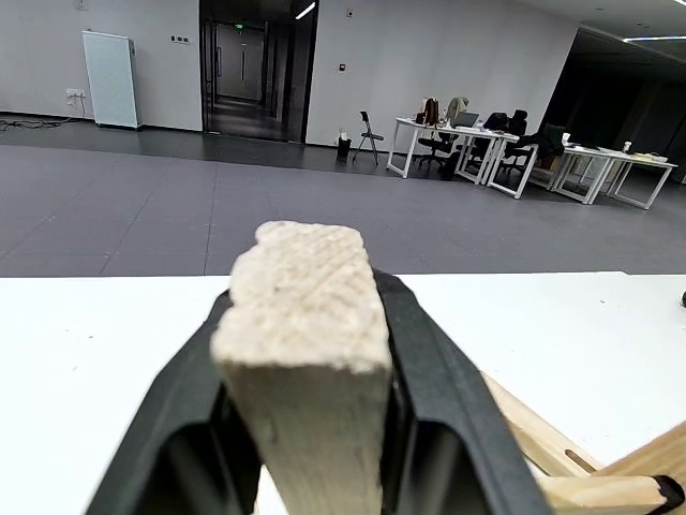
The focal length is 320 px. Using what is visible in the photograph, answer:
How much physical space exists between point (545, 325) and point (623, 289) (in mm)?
273

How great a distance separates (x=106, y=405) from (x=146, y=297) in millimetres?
145

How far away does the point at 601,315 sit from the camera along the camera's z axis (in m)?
0.493

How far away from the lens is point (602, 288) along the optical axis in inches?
22.72

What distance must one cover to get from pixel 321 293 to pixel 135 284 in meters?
0.407

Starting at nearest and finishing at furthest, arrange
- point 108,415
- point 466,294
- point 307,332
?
point 307,332 < point 108,415 < point 466,294

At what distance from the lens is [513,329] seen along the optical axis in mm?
427

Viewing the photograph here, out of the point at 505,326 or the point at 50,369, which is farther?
the point at 505,326

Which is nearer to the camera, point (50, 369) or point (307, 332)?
point (307, 332)

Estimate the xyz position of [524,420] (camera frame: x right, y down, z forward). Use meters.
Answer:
(0.169, 0.137, 0.297)

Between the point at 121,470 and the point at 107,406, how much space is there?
266 mm

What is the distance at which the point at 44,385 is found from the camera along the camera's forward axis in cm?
26.1

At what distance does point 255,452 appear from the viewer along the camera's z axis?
6.5 centimetres

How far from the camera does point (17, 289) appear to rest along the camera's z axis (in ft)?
1.158

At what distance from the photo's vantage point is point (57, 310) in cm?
33.5

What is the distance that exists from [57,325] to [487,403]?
1.314ft

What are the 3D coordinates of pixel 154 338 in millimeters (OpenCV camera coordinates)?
(-182, 68, 322)

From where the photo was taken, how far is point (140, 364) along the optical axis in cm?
29.4

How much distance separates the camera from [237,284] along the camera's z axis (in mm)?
67

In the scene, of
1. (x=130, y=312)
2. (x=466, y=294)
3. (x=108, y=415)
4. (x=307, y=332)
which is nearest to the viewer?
(x=307, y=332)

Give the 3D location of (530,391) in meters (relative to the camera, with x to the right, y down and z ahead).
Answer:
(0.198, 0.125, 0.337)

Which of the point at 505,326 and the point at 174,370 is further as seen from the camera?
the point at 505,326

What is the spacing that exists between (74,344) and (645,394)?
1.939 feet
